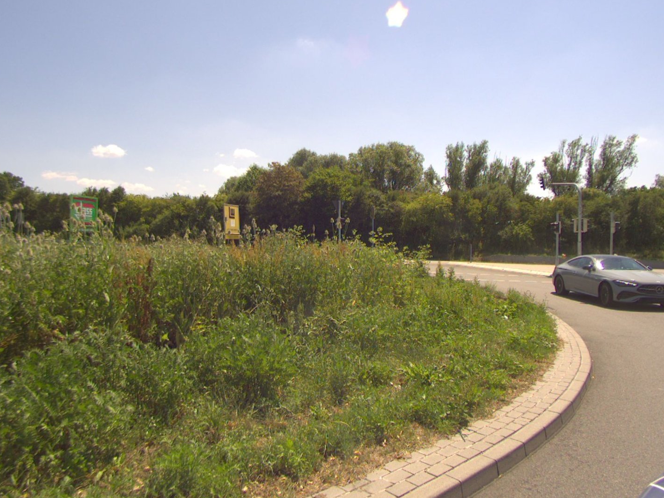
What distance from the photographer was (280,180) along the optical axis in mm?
52969

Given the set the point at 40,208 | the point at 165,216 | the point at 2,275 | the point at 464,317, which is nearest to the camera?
the point at 2,275

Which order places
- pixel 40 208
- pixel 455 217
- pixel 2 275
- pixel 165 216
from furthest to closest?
pixel 40 208 > pixel 165 216 > pixel 455 217 > pixel 2 275

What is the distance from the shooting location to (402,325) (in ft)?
23.0

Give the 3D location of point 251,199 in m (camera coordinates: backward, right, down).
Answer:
(-57.26, -10.13, -5.95)

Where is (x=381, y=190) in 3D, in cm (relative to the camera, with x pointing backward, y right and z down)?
(-6569, 687, -785)

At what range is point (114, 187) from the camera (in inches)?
2446

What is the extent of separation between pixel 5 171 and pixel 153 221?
1222 inches

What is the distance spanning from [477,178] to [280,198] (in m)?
26.9

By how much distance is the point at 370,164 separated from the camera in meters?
63.8

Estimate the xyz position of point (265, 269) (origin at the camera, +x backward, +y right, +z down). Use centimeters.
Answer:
(-688, -100, 31)

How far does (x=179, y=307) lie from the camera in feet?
18.4

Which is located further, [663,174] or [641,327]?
[663,174]

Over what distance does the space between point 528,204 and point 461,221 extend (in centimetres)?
715

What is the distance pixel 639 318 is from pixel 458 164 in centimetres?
5320

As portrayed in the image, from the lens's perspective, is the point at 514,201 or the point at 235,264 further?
the point at 514,201

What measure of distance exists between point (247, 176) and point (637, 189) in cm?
5047

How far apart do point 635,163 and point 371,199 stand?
108 feet

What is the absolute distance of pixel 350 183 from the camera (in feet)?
194

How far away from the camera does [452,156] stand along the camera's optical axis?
62264mm

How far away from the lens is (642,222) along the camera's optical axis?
5023cm

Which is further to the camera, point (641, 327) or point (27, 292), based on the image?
point (641, 327)

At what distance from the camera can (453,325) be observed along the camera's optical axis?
7.75m
